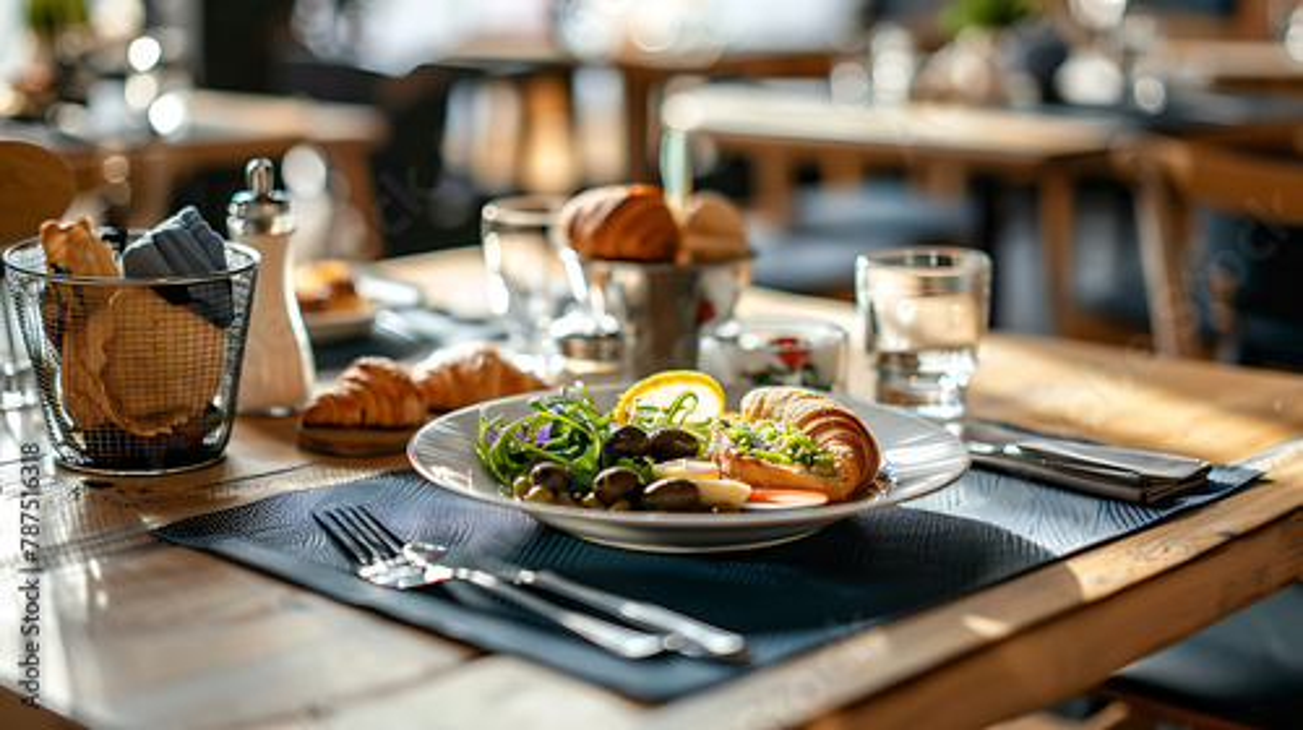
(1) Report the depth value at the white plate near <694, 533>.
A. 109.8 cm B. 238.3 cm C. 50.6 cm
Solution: A
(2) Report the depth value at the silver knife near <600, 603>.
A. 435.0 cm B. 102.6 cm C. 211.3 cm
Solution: B
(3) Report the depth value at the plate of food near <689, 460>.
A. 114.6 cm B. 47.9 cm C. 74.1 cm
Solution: A
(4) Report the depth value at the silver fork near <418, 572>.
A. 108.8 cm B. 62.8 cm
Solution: A
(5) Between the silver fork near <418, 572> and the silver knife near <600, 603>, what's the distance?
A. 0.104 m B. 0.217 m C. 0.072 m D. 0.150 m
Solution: A
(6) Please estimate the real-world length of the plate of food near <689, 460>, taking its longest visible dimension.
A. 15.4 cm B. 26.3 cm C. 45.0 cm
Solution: B
